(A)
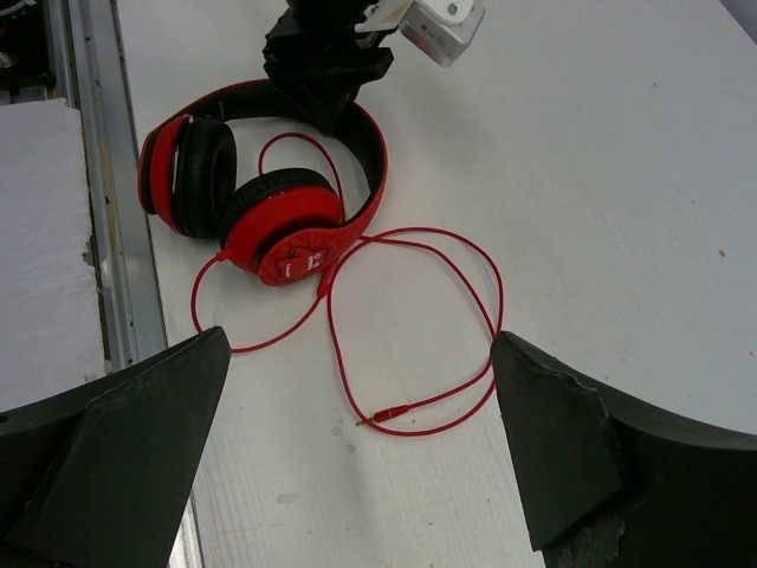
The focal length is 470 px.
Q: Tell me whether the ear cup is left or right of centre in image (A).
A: left
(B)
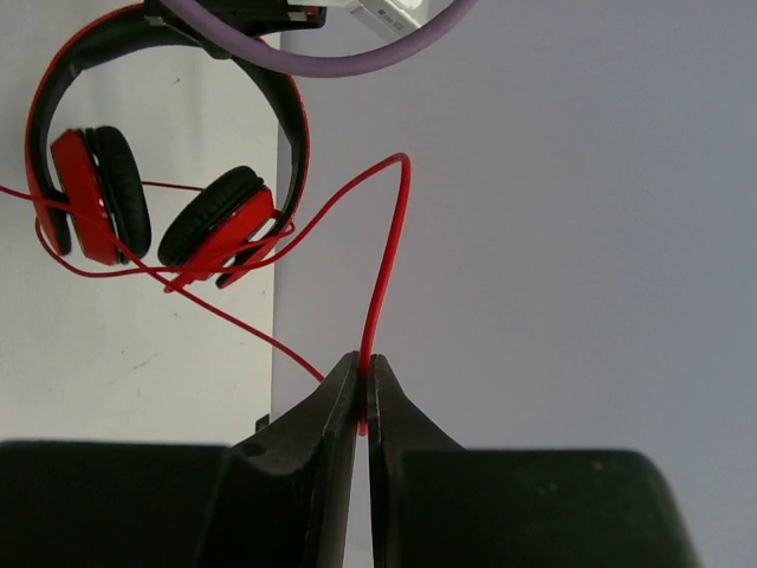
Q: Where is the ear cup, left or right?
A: left
